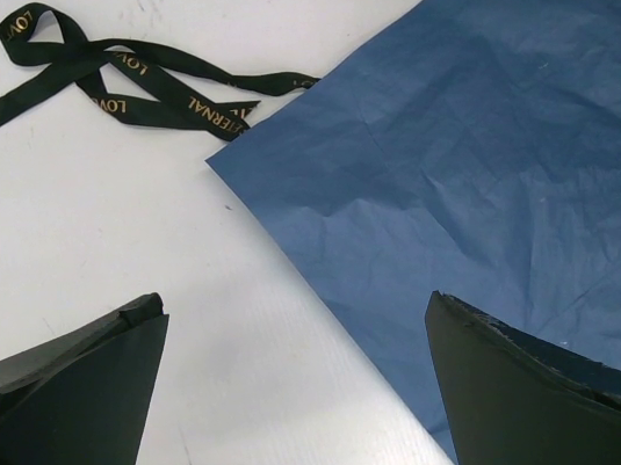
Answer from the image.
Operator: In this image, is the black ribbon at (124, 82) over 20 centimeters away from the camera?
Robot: yes
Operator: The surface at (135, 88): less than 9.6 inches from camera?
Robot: no
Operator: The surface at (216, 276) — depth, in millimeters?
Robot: 377 millimeters
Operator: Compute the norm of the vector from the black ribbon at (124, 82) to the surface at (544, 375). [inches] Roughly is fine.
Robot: 16 inches
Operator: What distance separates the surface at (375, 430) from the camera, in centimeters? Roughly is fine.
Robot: 35 centimeters
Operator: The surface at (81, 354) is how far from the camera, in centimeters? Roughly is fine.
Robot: 9 centimeters
